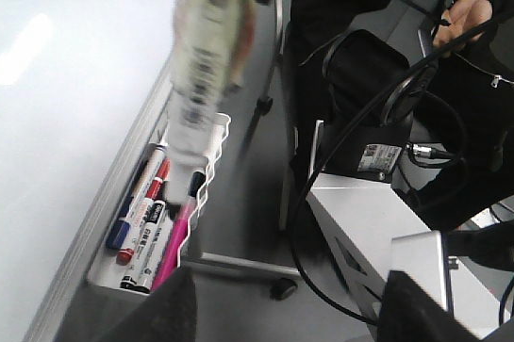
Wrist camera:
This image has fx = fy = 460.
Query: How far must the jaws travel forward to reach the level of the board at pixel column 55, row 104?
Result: About 253 millimetres, forward only.
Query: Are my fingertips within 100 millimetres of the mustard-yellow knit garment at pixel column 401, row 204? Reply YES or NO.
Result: No mustard-yellow knit garment in view, so I can't say.
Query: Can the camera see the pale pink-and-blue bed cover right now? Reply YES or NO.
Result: NO.
